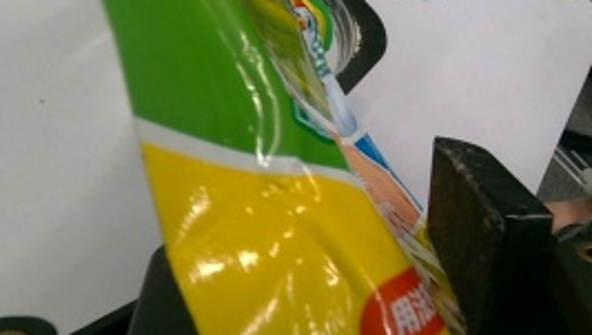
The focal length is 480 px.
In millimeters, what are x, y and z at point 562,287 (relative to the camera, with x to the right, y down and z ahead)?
(39, 18, 69)

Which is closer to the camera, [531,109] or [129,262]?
[129,262]

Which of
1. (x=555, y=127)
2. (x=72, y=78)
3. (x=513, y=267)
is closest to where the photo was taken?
(x=513, y=267)

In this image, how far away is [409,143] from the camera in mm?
301

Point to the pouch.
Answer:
(289,271)

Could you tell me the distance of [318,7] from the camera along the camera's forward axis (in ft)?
0.65

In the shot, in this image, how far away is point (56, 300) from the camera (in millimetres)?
203

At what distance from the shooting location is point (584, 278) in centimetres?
6.7

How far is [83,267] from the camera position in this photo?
21.1 cm

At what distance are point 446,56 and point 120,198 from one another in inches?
9.30

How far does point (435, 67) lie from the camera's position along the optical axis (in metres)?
0.33

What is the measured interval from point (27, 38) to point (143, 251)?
0.373ft

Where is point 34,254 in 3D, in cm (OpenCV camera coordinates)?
(-11.0, 3.6, 20.5)

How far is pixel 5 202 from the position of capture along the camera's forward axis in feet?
0.68

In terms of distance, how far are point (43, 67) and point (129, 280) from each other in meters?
0.11

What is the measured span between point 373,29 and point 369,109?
0.10 m

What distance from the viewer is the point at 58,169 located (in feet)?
0.72

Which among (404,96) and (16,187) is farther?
(404,96)
